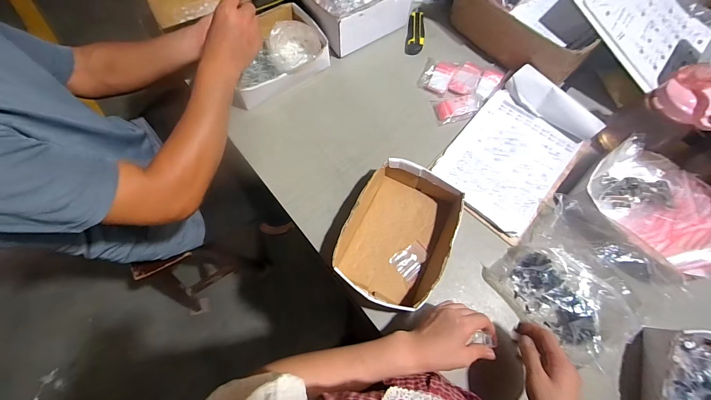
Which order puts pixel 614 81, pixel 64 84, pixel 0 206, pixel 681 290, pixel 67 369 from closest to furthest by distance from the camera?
1. pixel 0 206
2. pixel 681 290
3. pixel 64 84
4. pixel 614 81
5. pixel 67 369

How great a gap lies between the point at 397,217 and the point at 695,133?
58.6 centimetres

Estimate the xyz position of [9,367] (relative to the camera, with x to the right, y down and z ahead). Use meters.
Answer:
(-1.433, 0.694, 1.275)

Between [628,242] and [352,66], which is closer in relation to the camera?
[628,242]

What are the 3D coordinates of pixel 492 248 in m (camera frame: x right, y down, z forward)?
(0.264, 0.094, 0.595)

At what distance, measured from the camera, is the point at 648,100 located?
0.589 m

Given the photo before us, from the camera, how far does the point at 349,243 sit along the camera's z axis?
587 mm

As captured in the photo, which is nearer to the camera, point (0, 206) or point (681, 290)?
point (0, 206)

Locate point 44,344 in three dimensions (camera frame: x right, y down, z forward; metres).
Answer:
(-1.314, 0.610, 1.299)

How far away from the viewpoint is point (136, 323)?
131.9 cm

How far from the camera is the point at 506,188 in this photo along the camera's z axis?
2.070 ft

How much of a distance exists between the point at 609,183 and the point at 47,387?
6.709 feet

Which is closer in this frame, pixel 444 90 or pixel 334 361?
pixel 334 361

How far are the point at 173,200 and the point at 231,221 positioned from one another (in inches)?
35.00

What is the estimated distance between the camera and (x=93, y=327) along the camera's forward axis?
51.79 inches

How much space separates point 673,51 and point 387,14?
25.72 inches

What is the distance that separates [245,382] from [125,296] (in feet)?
4.472

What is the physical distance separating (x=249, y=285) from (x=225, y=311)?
14.6cm

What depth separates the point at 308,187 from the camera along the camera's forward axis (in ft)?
2.082

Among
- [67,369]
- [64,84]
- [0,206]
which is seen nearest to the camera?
[0,206]

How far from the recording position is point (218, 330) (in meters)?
1.309

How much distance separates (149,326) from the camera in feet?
4.316

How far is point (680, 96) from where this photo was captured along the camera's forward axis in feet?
1.755
